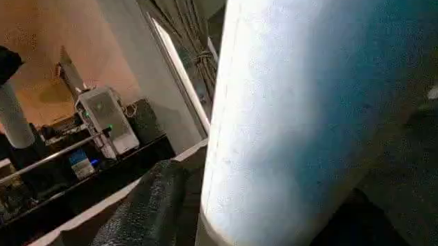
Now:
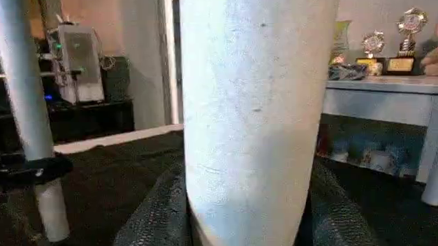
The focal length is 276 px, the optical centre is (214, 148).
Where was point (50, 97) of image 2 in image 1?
[96, 160]
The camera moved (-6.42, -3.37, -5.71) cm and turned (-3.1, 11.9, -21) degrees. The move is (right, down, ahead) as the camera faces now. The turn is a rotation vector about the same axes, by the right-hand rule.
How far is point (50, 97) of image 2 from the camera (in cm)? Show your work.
Match in image 1: (96, 160)
Lens distortion: small
Corrected for the turn = (96, 160) rotated by (3.1, -11.9, 21) degrees = (28, 86)
Shift in x = 28 - 50 = -22 px
Pixels from centre = 28 - 214 = -186 px
Depth = (focal length · move right - pixels from centre · move ahead) / shift = (276 · (-6.42) - (-186) · (-5.71)) / (-22) = (-1771.92 - 1062.06) / (-22) = -2833.98 / (-22) = 128.8 cm
